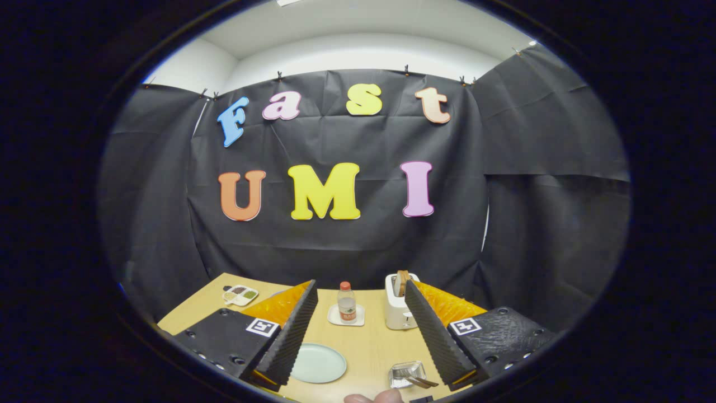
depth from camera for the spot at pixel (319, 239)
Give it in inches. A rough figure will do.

34 inches

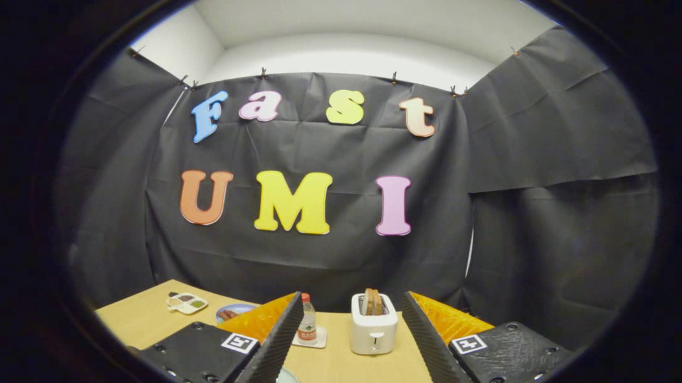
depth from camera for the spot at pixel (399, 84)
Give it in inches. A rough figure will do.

40 inches

